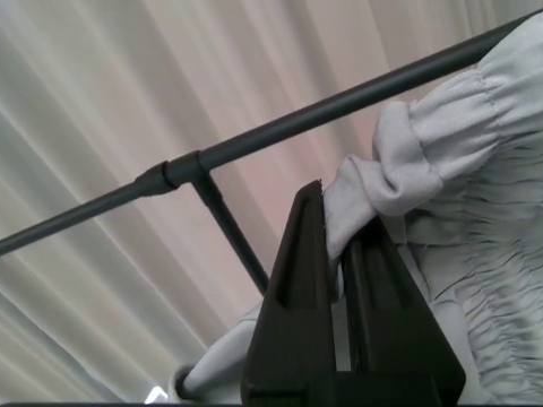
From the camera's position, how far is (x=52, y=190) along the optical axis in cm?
130.4

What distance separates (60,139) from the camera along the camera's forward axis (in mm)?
1220

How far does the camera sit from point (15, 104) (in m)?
1.162

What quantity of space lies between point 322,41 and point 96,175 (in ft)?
2.831

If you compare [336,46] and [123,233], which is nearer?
[336,46]

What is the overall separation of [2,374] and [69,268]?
74.2 centimetres

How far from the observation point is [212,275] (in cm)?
146.5

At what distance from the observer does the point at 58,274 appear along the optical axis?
1465 mm

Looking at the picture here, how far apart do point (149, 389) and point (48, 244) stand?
86.1 cm

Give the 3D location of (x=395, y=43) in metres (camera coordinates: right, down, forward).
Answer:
(0.335, -0.431, 0.965)

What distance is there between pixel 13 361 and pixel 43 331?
0.275 metres

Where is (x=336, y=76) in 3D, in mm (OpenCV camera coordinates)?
(188, -362, 1037)

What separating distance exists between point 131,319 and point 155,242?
375mm

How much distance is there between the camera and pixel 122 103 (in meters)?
1.135

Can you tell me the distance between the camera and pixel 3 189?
1298mm

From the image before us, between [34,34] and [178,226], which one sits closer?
[34,34]

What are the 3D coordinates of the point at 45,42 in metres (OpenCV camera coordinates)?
(-0.626, -0.449, 1.063)

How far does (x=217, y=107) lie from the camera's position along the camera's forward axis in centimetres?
113.5

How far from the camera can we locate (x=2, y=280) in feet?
4.772

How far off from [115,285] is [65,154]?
0.533m
